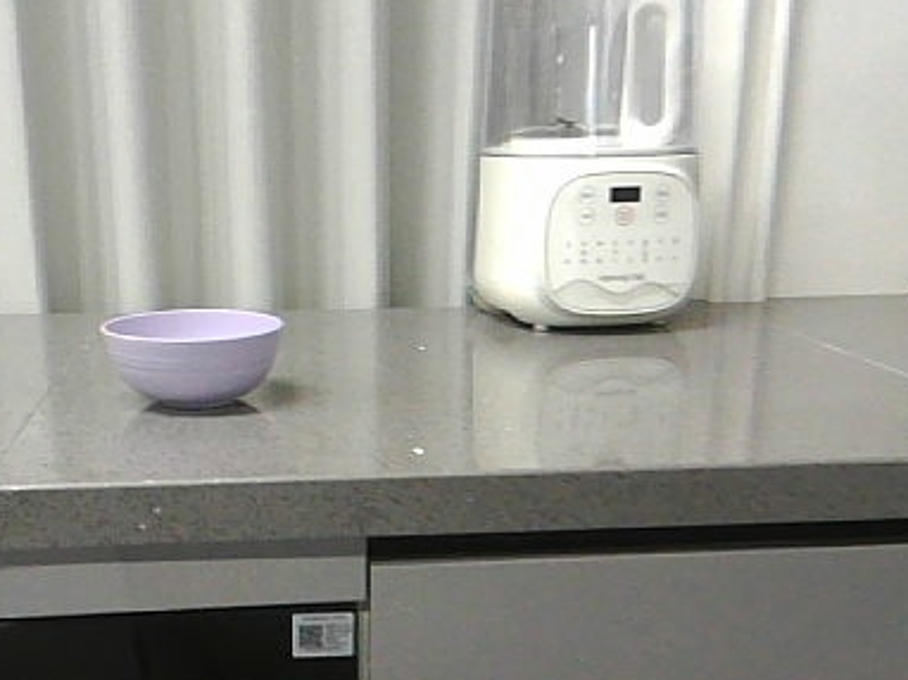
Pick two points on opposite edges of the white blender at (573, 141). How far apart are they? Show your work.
True size ≈ 21.2 cm
Edge pixels: (483, 141), (690, 141)
Apparent size = 690 − 483 = 207 px
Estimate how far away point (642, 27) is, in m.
1.095
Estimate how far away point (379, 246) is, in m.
1.297
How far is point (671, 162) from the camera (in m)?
1.092
